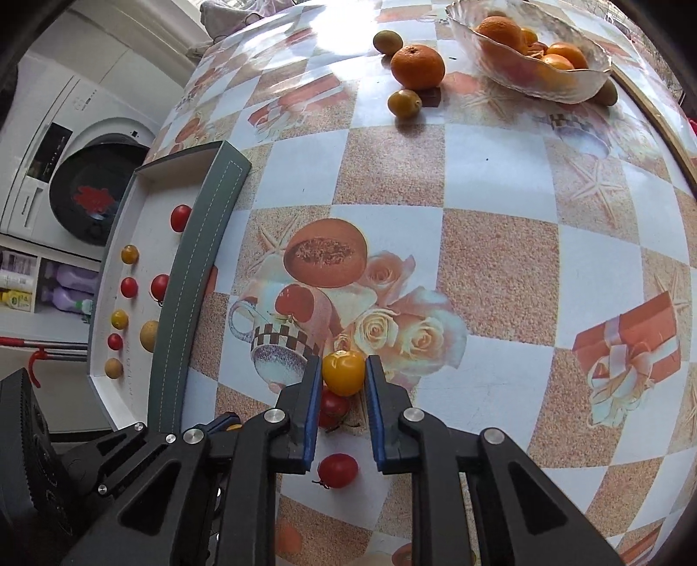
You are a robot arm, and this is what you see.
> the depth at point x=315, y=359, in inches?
Estimated at 4.6 inches.
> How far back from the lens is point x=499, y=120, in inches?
4.7 inches, roughly.
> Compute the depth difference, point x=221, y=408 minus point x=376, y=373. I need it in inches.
Roughly 2.5 inches.
